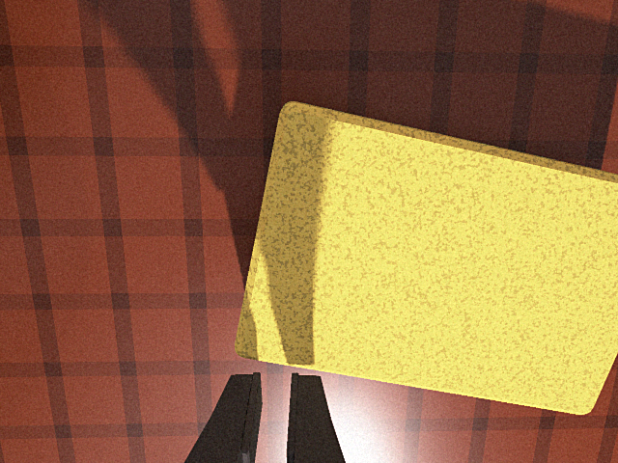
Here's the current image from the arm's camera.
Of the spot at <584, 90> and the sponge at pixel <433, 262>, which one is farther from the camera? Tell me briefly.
The spot at <584, 90>, I'd say.
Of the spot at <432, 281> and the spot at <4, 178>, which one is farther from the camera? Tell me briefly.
The spot at <4, 178>, I'd say.
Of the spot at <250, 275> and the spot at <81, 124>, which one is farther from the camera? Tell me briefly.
The spot at <81, 124>, I'd say.
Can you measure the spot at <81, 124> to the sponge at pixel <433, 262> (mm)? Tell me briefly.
Just about 114 mm.
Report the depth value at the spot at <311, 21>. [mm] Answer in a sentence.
I'd say 140 mm.
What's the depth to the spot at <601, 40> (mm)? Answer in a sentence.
I'd estimate 145 mm.
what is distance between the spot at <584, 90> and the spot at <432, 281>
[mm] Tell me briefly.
83 mm or so.
